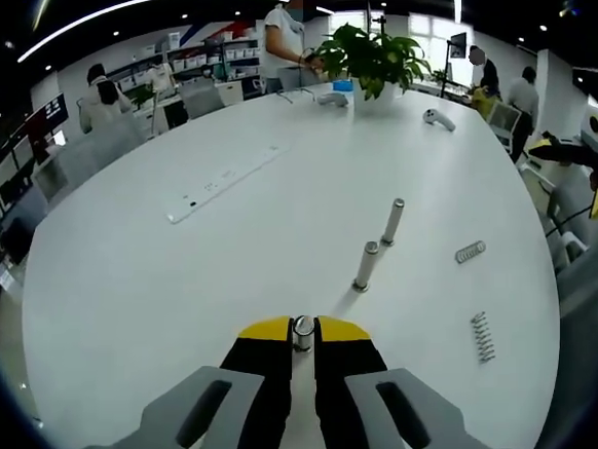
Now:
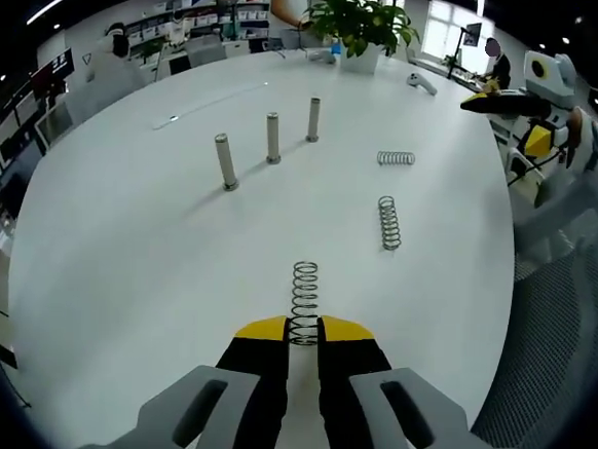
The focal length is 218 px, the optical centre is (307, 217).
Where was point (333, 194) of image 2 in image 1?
[433, 320]
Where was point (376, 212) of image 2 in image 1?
[470, 326]
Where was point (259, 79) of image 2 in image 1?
[279, 138]
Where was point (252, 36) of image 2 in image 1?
[241, 75]
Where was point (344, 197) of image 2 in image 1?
[444, 320]
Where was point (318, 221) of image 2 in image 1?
[429, 357]
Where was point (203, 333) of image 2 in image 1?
out of view
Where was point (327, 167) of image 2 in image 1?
[417, 284]
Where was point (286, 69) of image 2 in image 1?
[302, 120]
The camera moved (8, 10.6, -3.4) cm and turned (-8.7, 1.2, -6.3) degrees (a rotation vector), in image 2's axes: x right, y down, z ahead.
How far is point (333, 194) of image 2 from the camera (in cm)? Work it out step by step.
Same point in image 1: (433, 320)
Lens distortion: too large to triangulate
Estimated depth ≈ 21.3 cm
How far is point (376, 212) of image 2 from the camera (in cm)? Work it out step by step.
Same point in image 1: (470, 326)
Lens distortion: too large to triangulate
Estimated depth ≈ 20.2 cm
